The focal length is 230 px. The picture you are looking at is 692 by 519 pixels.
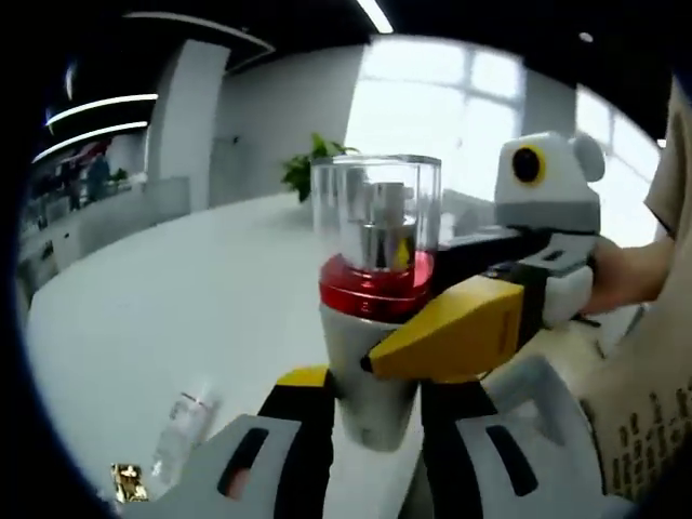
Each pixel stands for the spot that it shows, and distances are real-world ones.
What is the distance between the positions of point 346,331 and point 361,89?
250.7 cm

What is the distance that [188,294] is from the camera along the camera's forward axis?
383 millimetres

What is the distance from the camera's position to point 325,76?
1.82 metres

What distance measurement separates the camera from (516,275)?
67 millimetres

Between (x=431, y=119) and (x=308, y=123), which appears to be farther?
(x=308, y=123)

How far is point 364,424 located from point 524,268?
3.78 inches

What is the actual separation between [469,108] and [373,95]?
938mm

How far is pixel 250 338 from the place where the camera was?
1.076ft

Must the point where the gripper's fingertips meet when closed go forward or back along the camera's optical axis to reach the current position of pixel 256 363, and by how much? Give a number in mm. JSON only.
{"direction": "forward", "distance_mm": 164}

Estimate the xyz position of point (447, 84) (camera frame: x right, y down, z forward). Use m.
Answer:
(0.756, -1.698, 1.552)

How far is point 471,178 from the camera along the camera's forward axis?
187.6 centimetres

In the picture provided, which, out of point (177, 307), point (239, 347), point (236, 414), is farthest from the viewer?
point (177, 307)

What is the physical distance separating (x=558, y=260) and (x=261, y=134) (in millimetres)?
3031

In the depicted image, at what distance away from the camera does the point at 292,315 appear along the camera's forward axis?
40.4 cm

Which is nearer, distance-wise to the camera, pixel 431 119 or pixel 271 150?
pixel 431 119

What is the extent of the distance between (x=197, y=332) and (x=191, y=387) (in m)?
0.12

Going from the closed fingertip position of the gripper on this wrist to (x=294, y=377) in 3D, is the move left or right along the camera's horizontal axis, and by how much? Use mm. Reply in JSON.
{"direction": "left", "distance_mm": 29}

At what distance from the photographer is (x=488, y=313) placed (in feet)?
0.18

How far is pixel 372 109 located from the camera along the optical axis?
6.172 feet

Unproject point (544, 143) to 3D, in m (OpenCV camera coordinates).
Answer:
(0.107, -0.074, 0.092)

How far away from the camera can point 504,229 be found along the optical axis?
13.9 centimetres

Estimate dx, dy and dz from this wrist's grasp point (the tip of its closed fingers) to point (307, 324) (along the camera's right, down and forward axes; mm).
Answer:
(-101, 53, 264)

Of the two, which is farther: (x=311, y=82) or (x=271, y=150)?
(x=271, y=150)

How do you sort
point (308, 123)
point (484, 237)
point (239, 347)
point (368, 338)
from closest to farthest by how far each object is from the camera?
1. point (368, 338)
2. point (484, 237)
3. point (239, 347)
4. point (308, 123)

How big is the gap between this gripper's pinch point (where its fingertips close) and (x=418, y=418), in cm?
20.4

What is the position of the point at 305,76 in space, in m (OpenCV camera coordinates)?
(-0.686, -2.140, 1.857)

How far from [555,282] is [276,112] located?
2.96 metres
